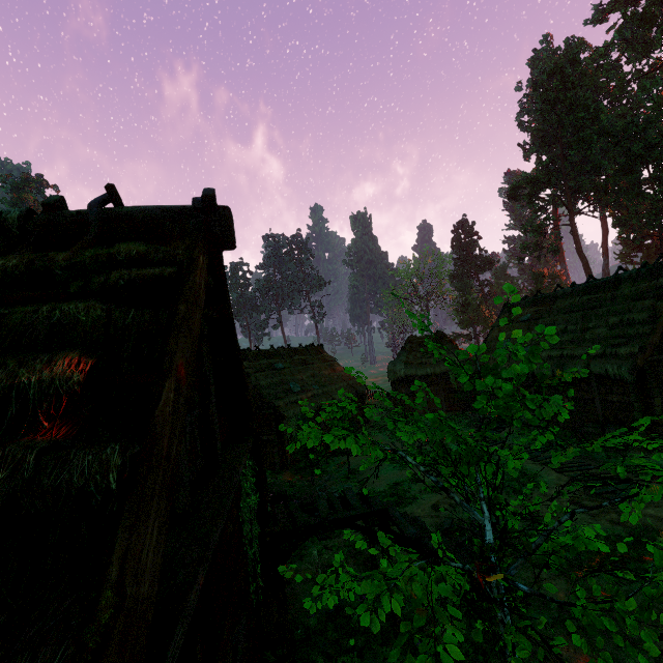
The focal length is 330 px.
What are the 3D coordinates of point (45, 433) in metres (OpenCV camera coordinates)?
(-1.79, 0.64, 2.07)

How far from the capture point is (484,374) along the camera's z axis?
3.66 metres

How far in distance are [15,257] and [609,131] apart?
53.9 m

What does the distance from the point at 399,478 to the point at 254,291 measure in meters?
66.6

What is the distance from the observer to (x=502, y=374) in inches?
98.7

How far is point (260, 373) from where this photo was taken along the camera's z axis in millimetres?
22859

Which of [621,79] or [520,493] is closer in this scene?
[520,493]

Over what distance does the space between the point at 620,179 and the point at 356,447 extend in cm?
4864

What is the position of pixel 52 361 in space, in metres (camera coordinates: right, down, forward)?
(-1.99, 0.21, 2.36)

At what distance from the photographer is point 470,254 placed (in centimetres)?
6003

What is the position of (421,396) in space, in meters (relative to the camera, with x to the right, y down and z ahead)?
(0.90, 0.65, 3.33)

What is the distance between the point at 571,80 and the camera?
4069 cm

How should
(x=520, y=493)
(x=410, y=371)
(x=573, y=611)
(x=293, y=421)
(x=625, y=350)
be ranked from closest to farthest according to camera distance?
(x=573, y=611), (x=520, y=493), (x=625, y=350), (x=293, y=421), (x=410, y=371)

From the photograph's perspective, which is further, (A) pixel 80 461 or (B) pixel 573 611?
(B) pixel 573 611

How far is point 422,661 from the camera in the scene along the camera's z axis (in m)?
2.34

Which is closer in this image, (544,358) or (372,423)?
(544,358)

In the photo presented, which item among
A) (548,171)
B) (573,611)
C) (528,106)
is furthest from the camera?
(528,106)

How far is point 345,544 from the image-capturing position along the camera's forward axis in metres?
10.1

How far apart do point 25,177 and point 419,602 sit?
85247 mm

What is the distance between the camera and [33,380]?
2.21 m

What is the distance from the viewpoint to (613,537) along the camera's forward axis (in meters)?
8.11

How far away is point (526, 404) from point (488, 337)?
2499cm

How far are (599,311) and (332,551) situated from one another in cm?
1722
